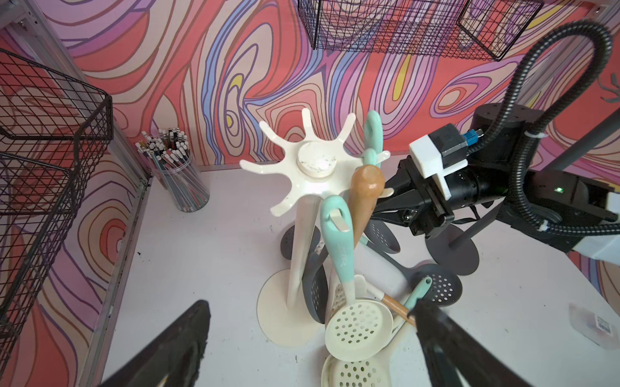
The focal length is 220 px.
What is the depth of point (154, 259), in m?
0.48
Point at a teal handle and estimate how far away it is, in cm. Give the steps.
Location: (339, 241)
Endpoints: (324, 241), (353, 237)
Apparent size = √((353 − 324)² + (241 − 237)²) = 29 px
Actual size ≈ 1.8 cm
Depth = focal length × actual size ÷ apparent size = 220 × 1.8 ÷ 29 = 13.7 cm
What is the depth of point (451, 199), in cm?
27.8
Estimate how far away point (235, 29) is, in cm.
43.8
